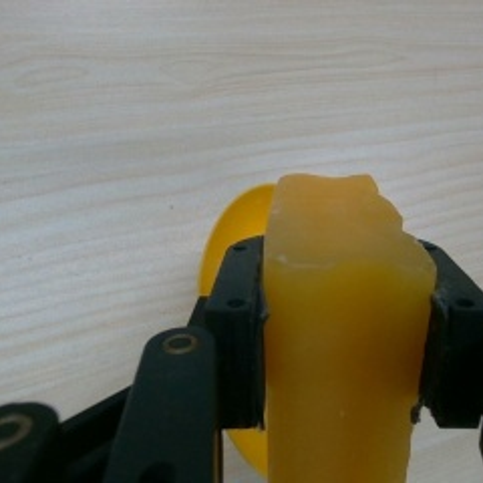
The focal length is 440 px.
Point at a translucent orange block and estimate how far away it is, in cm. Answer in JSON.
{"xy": [347, 266], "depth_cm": 7.5}
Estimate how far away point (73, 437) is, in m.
0.06
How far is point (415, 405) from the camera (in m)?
0.09
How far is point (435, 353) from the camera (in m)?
0.08
